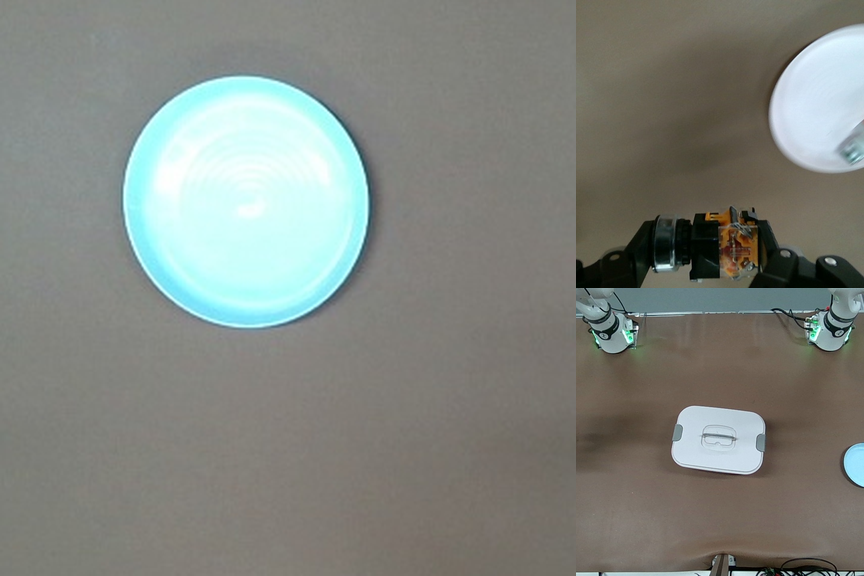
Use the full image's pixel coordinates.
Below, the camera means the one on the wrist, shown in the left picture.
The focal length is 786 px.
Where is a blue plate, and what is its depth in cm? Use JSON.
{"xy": [245, 201], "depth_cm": 59.2}
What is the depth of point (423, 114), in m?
0.586
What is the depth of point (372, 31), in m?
0.576
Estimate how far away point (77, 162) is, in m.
0.598
